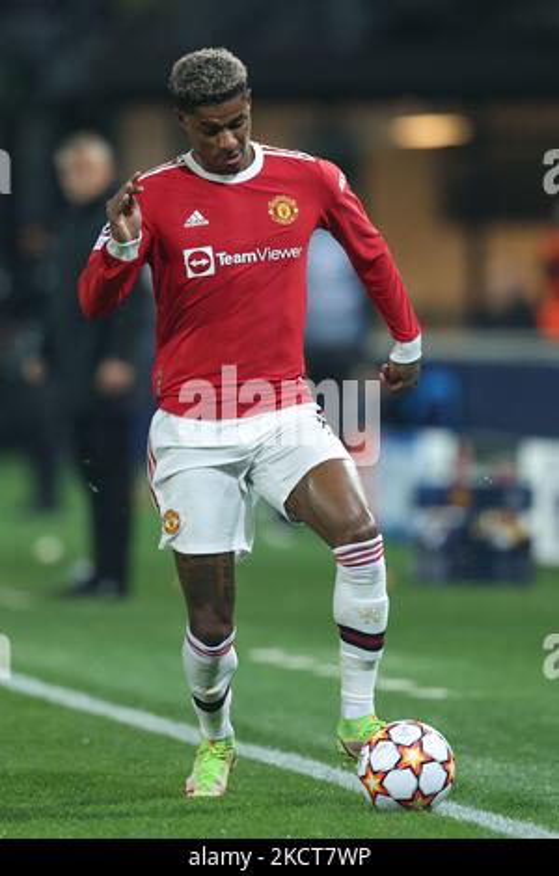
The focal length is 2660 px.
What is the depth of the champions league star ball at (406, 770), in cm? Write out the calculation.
Opposite edges: (356, 768), (455, 768)
Physical size ≈ 28.3 cm
Size in pixels = 455 − 356 = 99 px
Depth = focal length × physical size ÷ size in pixels = 2660 × 28.3 ÷ 99 = 760.4 cm
